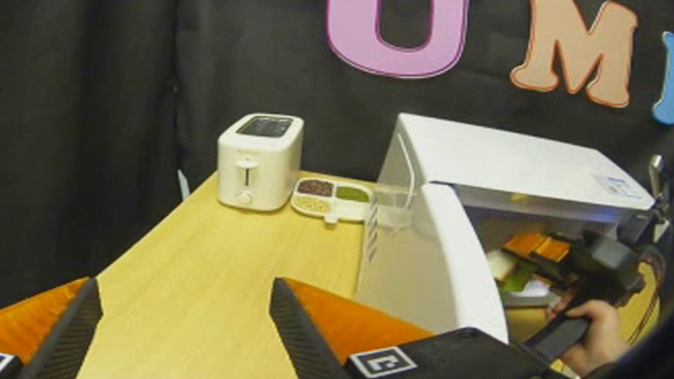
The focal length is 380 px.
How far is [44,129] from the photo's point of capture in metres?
0.445

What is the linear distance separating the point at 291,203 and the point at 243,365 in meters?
0.391

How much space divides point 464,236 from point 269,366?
0.856 feet

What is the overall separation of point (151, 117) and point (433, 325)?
0.738m

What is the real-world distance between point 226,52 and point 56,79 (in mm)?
385

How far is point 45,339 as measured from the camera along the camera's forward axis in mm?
74

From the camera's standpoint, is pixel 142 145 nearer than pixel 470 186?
No

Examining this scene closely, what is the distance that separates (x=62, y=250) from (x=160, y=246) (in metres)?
0.268

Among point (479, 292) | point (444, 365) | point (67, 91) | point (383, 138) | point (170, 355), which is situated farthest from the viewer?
point (383, 138)

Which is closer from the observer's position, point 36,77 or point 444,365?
point 444,365

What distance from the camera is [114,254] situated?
733 mm

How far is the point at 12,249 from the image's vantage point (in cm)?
43.9

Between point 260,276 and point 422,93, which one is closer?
point 260,276

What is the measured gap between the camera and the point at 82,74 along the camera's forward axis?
48.8cm

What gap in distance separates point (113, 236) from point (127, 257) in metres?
0.321

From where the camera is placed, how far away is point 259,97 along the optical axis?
30.66 inches

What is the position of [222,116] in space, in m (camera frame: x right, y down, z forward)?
(-0.258, -0.191, 0.795)

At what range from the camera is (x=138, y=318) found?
370 mm

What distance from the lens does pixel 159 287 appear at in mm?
429

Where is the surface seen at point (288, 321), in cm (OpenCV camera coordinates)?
(-1.5, 5.7, 13.2)

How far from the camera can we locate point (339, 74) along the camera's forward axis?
29.77 inches

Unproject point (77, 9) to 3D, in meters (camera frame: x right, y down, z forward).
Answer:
(-0.402, -0.344, 0.423)

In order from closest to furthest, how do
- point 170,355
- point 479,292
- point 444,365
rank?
point 444,365 < point 479,292 < point 170,355
